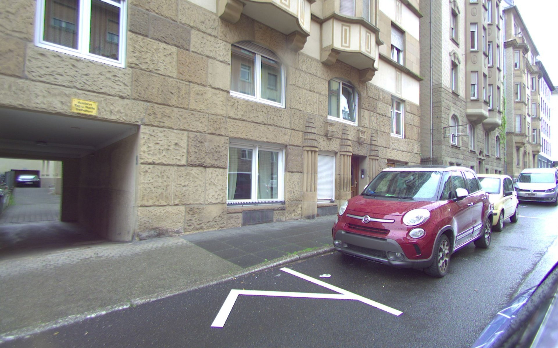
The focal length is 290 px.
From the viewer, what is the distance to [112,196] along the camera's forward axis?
7524 mm

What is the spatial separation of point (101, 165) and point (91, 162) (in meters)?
1.78

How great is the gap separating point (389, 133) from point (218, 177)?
8.53 metres

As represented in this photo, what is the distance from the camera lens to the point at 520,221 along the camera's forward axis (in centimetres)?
924

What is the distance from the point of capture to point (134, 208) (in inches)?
239

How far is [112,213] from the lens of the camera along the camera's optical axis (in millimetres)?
7464

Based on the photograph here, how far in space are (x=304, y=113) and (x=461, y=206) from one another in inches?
206

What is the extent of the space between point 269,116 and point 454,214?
200 inches

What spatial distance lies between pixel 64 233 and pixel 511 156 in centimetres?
3701

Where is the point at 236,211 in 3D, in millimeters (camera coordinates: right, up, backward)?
(-979, -997, -7348)

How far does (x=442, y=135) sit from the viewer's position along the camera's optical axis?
1661 cm

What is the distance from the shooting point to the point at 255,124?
7.74 meters

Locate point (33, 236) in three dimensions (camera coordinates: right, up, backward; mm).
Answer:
(-7162, -1875, -8541)

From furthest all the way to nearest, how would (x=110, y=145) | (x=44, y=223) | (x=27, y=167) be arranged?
(x=27, y=167) → (x=44, y=223) → (x=110, y=145)

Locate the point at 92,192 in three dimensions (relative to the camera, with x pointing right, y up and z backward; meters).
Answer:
(-6.24, -0.72, -9.85)

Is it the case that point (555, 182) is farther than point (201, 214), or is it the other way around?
point (555, 182)

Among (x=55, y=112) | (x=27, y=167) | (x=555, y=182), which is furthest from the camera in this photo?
(x=27, y=167)

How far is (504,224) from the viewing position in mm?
7720

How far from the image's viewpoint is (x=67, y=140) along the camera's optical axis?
28.5 ft

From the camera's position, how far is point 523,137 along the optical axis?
2987 centimetres

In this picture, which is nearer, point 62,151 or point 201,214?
point 201,214

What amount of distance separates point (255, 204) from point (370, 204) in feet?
12.9

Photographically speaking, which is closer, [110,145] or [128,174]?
[128,174]
